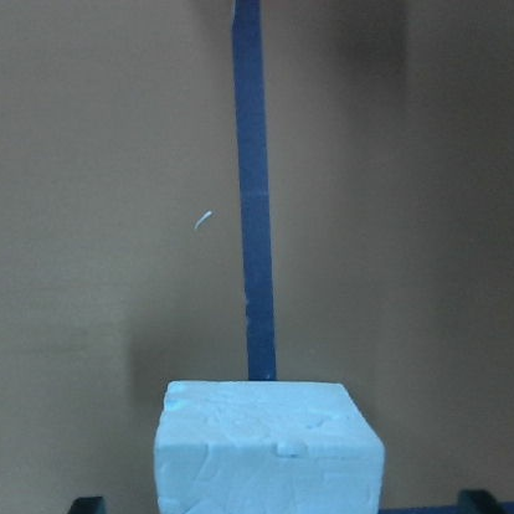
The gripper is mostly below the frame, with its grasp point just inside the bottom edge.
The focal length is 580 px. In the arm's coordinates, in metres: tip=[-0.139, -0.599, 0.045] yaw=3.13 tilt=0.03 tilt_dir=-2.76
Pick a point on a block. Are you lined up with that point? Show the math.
Block: pixel (267, 491)
Where the gripper would land: (277, 506)
Error right in the image ≈ -0.003 m
Error up in the image ≈ 0.011 m
Image right, in the arm's axes = (cos(yaw), sin(yaw)) = (cos(3.13), sin(3.13)) = (-1.000, 0.012)
Image up, in the arm's axes = (-sin(yaw), cos(yaw)) = (-0.012, -1.000)
Move = error right * image right + error up * image up = -0.003 * (-1.000, 0.012) + 0.011 * (-0.012, -1.000) = (0.003, -0.011) m
New position = tip + move = (-0.139, -0.599) + (0.003, -0.011) = (-0.136, -0.610) m
Length of the move = sqrt(0.003^2 + (-0.011)^2) = 0.011 m
Lined up (within 0.02 m)? 0.011 < 0.02, so yes
